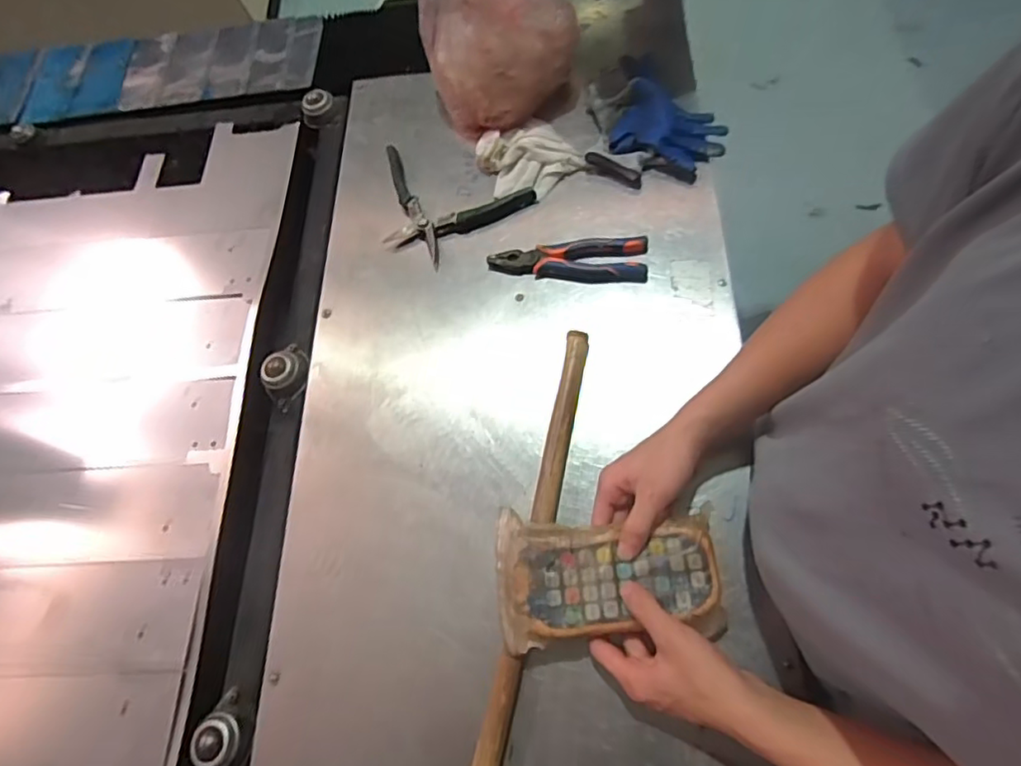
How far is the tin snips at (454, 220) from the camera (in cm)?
80.2
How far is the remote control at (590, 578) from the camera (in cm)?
55.1
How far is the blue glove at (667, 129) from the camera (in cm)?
79.4
